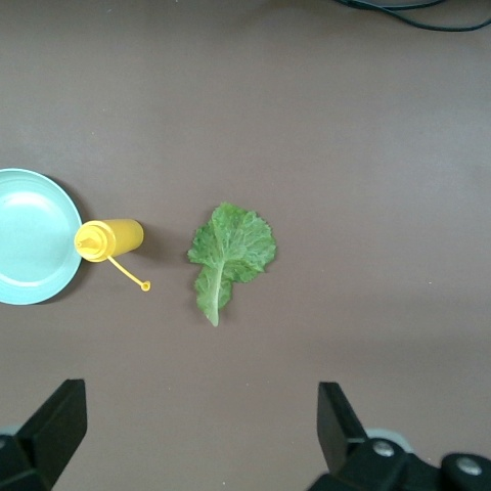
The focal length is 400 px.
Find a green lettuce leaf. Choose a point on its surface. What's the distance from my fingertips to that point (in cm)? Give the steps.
Where the fingertips would meet: pixel (205, 391), depth ≈ 16.4 cm
Green lettuce leaf: pixel (234, 246), depth ≈ 57.2 cm
Forward = object depth − fingertip depth = 57.2 − 16.4 = 40.8 cm
Right of the fingertips ≈ 1.5 cm
Down from the fingertips ≈ -6.2 cm
Straight-line distance = √(forward² + right² + down²) = √(40.8² + 1.5² + (-6.2)²) = 41.3 cm
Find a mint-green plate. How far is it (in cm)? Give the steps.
Pixel: (14, 222)
Edges: (15, 169), (15, 304)
Size in the image = 304 − 169 = 135 px
True size ≈ 19.8 cm
Depth = focal length × true size ÷ size in the image = 400 × 19.8 ÷ 135 = 58.7 cm
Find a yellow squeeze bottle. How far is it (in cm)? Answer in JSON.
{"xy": [100, 239], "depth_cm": 43.9}
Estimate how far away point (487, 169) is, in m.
0.57
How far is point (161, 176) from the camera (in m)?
0.58
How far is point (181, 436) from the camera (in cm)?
62.0
